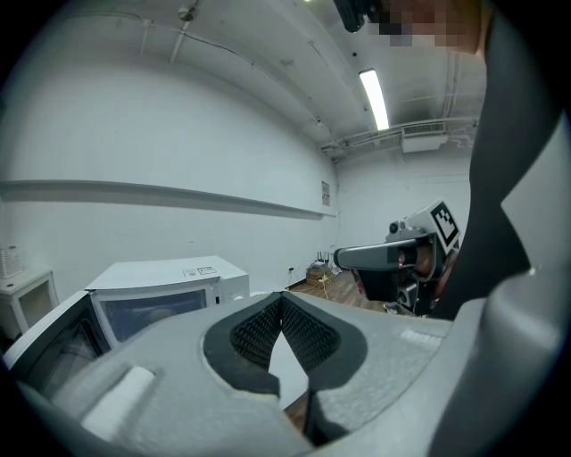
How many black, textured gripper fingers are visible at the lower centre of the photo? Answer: Two black, textured gripper fingers are visible.
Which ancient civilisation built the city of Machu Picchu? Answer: Machu Picchu was built by the Inca civilisation.
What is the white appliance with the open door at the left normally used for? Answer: Heating food
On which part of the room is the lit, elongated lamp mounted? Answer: The lit, elongated lamp is mounted on the ceiling.
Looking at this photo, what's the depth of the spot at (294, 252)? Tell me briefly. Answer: 7.8 feet or so.
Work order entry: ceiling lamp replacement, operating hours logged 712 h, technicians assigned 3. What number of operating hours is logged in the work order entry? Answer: 712 h
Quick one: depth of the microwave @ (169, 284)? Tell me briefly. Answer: About 0.8 feet from the camera.
